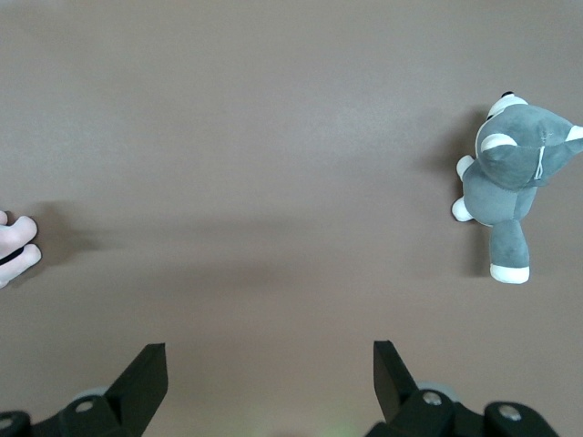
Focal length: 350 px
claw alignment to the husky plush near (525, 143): 30.9 centimetres right; 12.4 centimetres up
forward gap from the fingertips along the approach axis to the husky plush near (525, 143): 29.5 centimetres
